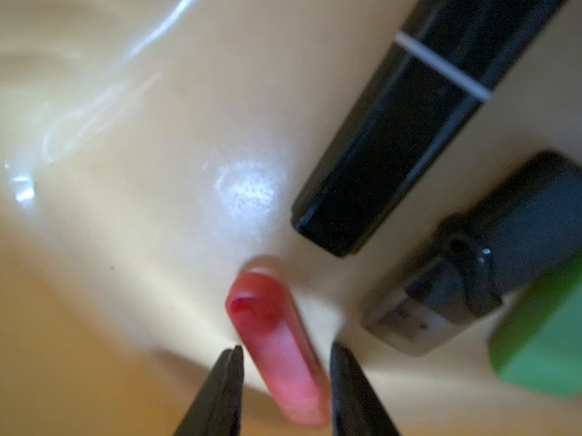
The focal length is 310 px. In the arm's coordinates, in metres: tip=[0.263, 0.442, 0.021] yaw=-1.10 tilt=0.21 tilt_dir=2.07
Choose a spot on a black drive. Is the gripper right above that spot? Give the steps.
Black drive: at (421, 114)
Going straight down, the gripper lands at: (289, 372)
Gap right in the image ≈ 0.022 m
Gap up in the image ≈ 0.075 m
Image right, in the arm's axes = (cos(yaw), sin(yaw)) = (cos(-1.10), sin(-1.10)) = (0.454, -0.891)
Image up, in the arm's axes = (-sin(yaw), cos(yaw)) = (0.891, 0.454)
Move = gap right * image right + gap up * image up = 0.022 * (0.454, -0.891) + 0.075 * (0.891, 0.454) = (0.077, 0.014) m
Goal = tip + move = (0.263, 0.442) + (0.077, 0.014) = (0.340, 0.456) m
Length of the move = sqrt(0.077^2 + 0.014^2) = 0.078 m
Lined up (within 0.02 m)? 0.078 >= 0.02, so no
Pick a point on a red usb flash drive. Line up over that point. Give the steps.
Red usb flash drive: at (277, 351)
Going straight down, the gripper lands at: (289, 372)
Gap right in the image ≈ -0.003 m
Gap up in the image ≈ 0.014 m
Image right, in the arm's axes = (cos(yaw), sin(yaw)) = (cos(-1.10), sin(-1.10)) = (0.454, -0.891)
Image up, in the arm's axes = (-sin(yaw), cos(yaw)) = (0.891, 0.454)
Move = gap right * image right + gap up * image up = -0.003 * (0.454, -0.891) + 0.014 * (0.891, 0.454) = (0.011, 0.009) m
Goal = tip + move = (0.263, 0.442) + (0.011, 0.009) = (0.274, 0.451) m
Length of the move = sqrt(0.011^2 + 0.009^2) = 0.014 m
Lined up to begin with (within 0.02 m)? 0.014 < 0.02, so yes
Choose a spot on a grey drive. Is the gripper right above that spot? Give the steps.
Grey drive: at (491, 258)
Going straight down, the gripper lands at: (289, 372)
Gap right in the image ≈ 0.041 m
Gap up in the image ≈ 0.048 m
Image right, in the arm's axes = (cos(yaw), sin(yaw)) = (cos(-1.10), sin(-1.10)) = (0.454, -0.891)
Image up, in the arm's axes = (-sin(yaw), cos(yaw)) = (0.891, 0.454)
Move = gap right * image right + gap up * image up = 0.041 * (0.454, -0.891) + 0.048 * (0.891, 0.454) = (0.061, -0.015) m
Goal = tip + move = (0.263, 0.442) + (0.061, -0.015) = (0.324, 0.427) m
Length of the move = sqrt(0.061^2 + (-0.015)^2) = 0.063 m
Lined up (within 0.02 m)? 0.063 >= 0.02, so no
